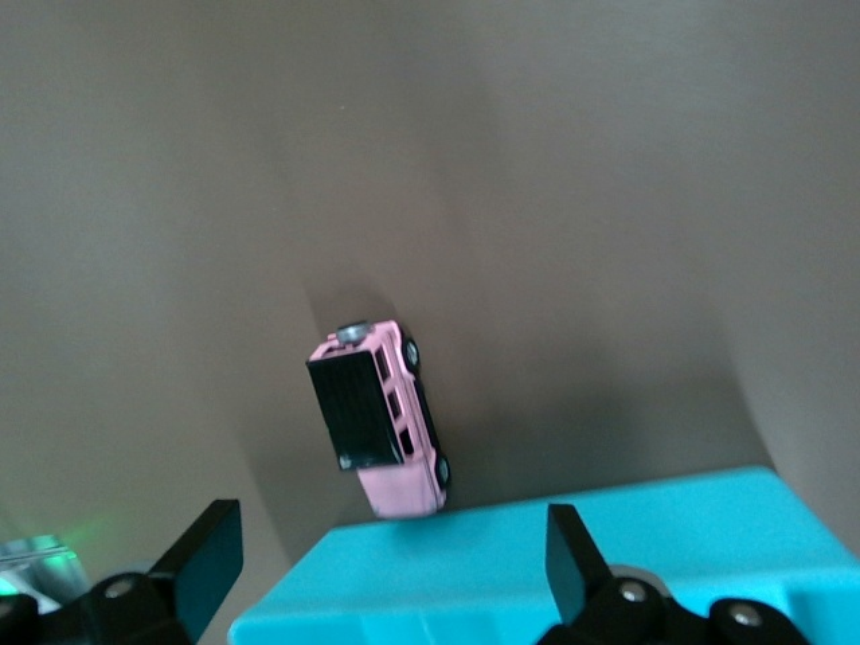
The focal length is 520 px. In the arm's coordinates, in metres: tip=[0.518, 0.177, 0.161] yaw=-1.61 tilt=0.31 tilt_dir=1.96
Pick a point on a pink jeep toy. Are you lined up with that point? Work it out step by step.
Pink jeep toy: pixel (363, 370)
Spot straight below the gripper: (487, 359)
Error right in the image ≈ -0.061 m
Error up in the image ≈ 0.005 m (measured in the arm's xy plane; from this camera angle, the point appears below the landing spot)
Image right, in the arm's axes = (cos(yaw), sin(yaw)) = (cos(-1.61), sin(-1.61)) = (-0.039, -0.999)
Image up, in the arm's axes = (-sin(yaw), cos(yaw)) = (0.999, -0.039)
Move = error right · image right + error up · image up = -0.061 · (-0.039, -0.999) + 0.005 · (0.999, -0.039) = (0.007, 0.061) m
New position = tip + move = (0.518, 0.177) + (0.007, 0.061) = (0.525, 0.238) m
Distance to move = √(0.007² + 0.061²) = 0.061 m
Lined up (within 0.02 m)? 0.061 ≥ 0.02, so no
